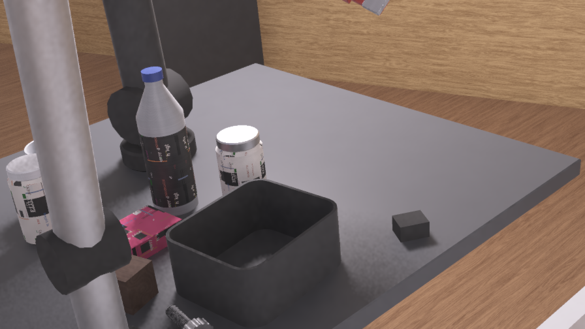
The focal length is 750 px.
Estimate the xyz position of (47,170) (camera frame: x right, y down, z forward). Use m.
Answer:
(-0.224, 0.005, 0.690)

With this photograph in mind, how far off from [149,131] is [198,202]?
0.153 meters

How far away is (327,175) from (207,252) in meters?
0.283

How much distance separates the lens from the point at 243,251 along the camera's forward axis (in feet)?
3.383

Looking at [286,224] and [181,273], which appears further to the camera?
[286,224]

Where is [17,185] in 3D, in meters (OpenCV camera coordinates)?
(-0.383, 0.029, 1.051)

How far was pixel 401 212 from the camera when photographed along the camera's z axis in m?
1.090

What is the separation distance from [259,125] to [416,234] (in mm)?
490

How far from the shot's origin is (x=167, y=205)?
1.134 metres

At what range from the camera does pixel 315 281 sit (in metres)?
0.948

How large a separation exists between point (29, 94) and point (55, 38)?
60 mm

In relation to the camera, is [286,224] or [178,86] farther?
[178,86]

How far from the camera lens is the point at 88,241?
73.6 cm

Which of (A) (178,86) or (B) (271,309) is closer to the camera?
(B) (271,309)

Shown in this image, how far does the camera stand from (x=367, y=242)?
1.029 m

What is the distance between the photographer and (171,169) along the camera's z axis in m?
1.107

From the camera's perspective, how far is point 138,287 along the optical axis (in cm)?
93.1
